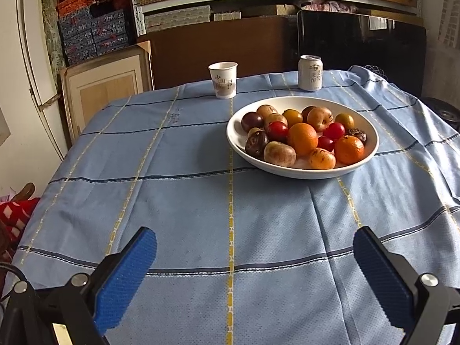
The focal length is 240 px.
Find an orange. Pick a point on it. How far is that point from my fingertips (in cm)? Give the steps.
Where the fingertips would meet: pixel (253, 225), depth: about 13.1 cm
Orange: pixel (348, 149), depth: about 33.3 cm
Forward = object depth - fingertip depth = 33.3 - 13.1 = 20.2 cm
Right of the fingertips: about 13.7 cm
Down from the fingertips: about -5.4 cm
Total distance = sqrt(forward^2 + right^2 + down^2) = sqrt(20.2^2 + 13.7^2 + (-5.4)^2) = 25.0 cm
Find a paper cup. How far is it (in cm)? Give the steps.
Position in the image: (223, 72)
Opposite edges: (212, 80), (236, 80)
Size in pixels = 236 - 212 = 24 px
True size: about 6.0 cm
Depth = focal length * true size / size in pixels = 240 * 6.0 / 24 = 60.0 cm
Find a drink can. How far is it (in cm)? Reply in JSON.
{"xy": [311, 65], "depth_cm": 57.3}
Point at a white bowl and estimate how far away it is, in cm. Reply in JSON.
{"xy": [295, 102], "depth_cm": 49.6}
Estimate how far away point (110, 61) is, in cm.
116.0
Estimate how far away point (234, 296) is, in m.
0.21
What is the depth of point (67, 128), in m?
1.30
